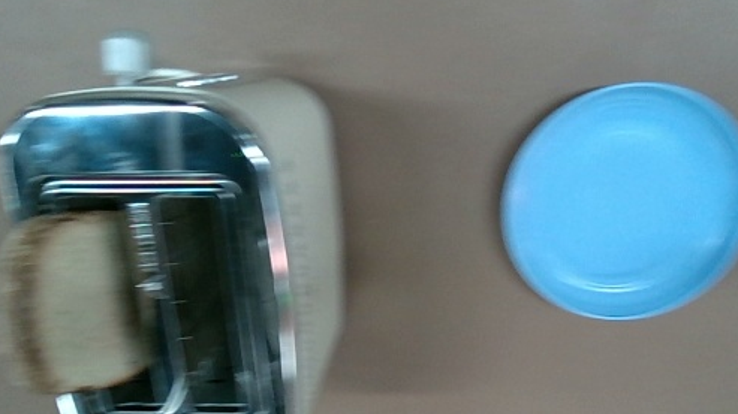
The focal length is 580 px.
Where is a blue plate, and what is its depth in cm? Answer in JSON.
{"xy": [630, 193], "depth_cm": 47.9}
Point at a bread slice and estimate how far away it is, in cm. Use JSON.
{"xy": [72, 328], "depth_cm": 30.8}
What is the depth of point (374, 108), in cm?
47.3
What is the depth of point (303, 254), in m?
0.366
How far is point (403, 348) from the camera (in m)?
0.548
